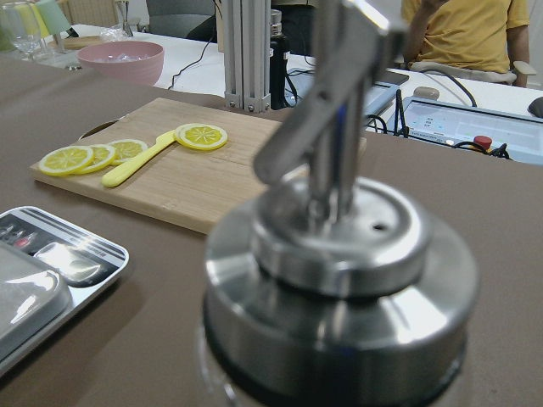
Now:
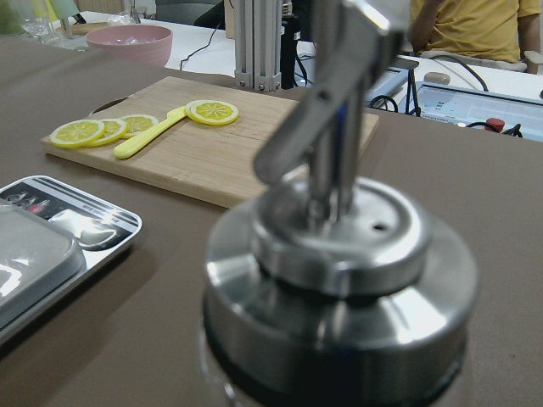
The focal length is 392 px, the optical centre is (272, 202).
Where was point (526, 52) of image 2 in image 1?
[515, 63]
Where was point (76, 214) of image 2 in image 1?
[63, 248]
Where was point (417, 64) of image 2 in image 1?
[406, 77]
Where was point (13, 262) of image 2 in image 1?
[0, 303]
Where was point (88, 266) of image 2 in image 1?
[75, 304]
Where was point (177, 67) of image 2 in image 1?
[169, 84]
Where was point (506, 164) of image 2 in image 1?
[492, 187]
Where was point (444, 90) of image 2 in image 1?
[433, 105]
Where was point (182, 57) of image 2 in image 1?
[174, 72]
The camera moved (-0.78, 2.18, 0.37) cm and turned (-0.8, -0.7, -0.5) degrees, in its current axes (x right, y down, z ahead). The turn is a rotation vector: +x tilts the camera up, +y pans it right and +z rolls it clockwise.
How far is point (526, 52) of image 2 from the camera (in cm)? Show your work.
Match in image 1: (515, 63)
Lens distortion: small
Without the rotation = (515, 63) rotated by (0.8, 0.7, 0.5) degrees = (524, 58)
Shift in y = 58 - 52 = 6 px, too small to triangulate
Depth ~ 162.8 cm
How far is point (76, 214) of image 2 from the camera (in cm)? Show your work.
Match in image 1: (63, 248)
Lens distortion: small
Without the rotation = (63, 248) rotated by (0.8, 0.7, 0.5) degrees = (69, 240)
Shift in y = 240 - 214 = 26 px
Pixels from centre = 240 - 202 = 38 px
Depth = (focal length * move down - pixels from centre * move ahead) / shift = (392 * 2.18 - 38 * 0.37) / 26 = (854.56 - 14.06) / 26 = 840.5 / 26 = 32.3 cm
